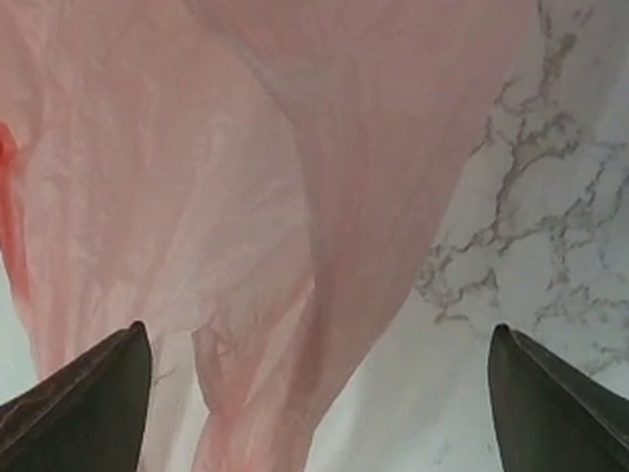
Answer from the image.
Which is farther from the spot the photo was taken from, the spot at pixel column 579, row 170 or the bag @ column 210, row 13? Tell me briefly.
The bag @ column 210, row 13 is deeper.
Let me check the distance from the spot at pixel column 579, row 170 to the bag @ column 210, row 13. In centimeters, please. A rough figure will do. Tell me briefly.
I get 9 cm.
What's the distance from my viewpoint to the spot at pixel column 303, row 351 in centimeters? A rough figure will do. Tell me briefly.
The spot at pixel column 303, row 351 sits about 20 cm away.
